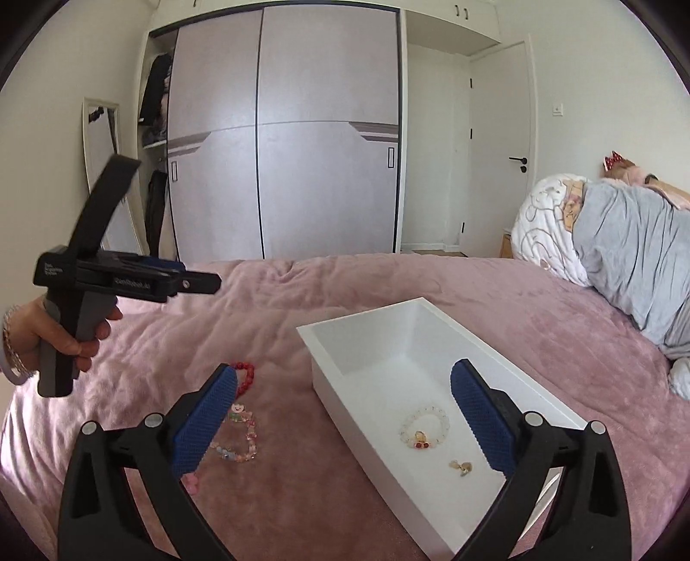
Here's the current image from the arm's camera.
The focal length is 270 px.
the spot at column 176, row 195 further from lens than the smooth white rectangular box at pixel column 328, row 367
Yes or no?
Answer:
Yes
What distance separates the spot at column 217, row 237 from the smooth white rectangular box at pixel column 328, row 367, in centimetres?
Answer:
170.6 centimetres
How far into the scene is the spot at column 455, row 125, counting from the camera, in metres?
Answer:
2.018 metres
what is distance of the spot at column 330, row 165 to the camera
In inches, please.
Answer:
61.0 inches
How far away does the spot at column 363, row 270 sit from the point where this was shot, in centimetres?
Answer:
57.6 centimetres
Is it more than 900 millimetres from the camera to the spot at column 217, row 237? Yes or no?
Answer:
Yes
